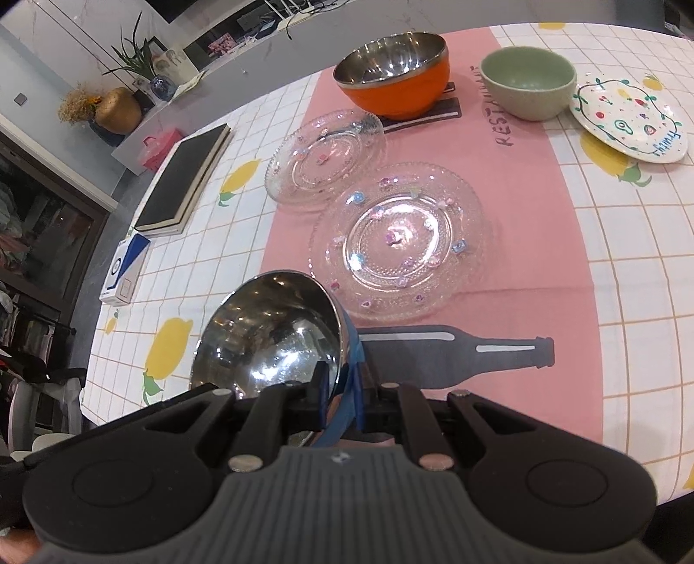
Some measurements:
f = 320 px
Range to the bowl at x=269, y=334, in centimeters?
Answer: It's about 19.9 centimeters away.
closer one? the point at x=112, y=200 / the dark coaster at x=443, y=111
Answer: I'd say the dark coaster at x=443, y=111.
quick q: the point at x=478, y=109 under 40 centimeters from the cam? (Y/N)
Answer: Y.
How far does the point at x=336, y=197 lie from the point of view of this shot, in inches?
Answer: Roughly 12.1 inches.
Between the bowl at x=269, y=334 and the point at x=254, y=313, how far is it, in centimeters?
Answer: I get 1.6 centimeters.
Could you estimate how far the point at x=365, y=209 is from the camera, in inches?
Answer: The point at x=365, y=209 sits about 11.2 inches away.
